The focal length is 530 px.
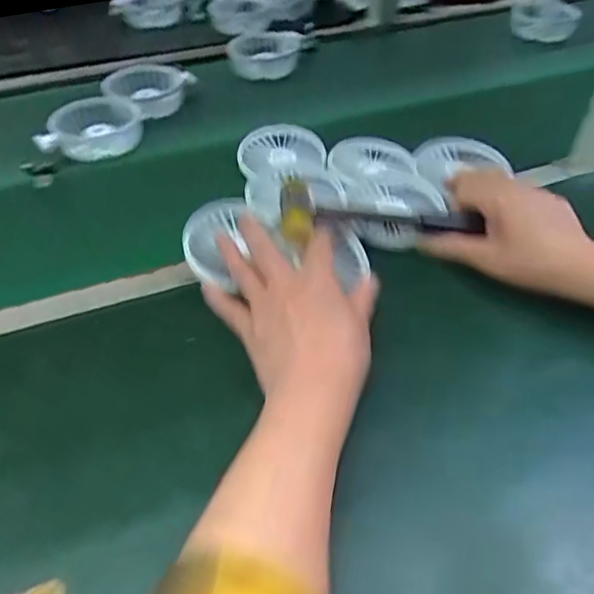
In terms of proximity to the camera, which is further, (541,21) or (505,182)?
(541,21)

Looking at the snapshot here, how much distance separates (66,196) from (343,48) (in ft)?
1.37

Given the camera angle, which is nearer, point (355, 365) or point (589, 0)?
point (355, 365)

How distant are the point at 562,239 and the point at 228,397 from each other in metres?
0.25

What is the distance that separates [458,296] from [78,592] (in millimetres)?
297

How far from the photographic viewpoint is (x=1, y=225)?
21.17 inches

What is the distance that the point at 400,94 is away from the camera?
75.4cm

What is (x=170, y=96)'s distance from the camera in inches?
22.38

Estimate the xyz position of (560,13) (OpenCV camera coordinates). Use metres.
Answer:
(0.366, -0.394, 0.740)

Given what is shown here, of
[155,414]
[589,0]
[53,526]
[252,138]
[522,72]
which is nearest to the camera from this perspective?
[53,526]

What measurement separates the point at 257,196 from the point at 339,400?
0.22 metres

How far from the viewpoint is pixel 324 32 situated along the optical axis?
0.72 m

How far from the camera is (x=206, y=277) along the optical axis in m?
0.39

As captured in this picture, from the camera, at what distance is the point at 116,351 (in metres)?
0.36

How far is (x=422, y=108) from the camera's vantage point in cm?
73.0

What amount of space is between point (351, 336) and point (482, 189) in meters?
0.17

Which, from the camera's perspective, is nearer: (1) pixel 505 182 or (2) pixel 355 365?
(2) pixel 355 365

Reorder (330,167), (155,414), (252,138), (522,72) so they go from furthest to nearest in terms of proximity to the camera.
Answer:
(522,72) > (252,138) > (330,167) > (155,414)

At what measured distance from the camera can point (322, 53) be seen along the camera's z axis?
74.9 cm

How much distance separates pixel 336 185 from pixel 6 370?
0.30 meters

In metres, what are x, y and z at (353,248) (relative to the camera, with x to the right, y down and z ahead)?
(0.045, -0.038, 0.420)

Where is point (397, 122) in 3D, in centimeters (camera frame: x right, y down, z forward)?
(15.4, -26.6, 81.2)

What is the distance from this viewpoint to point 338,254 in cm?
42.6
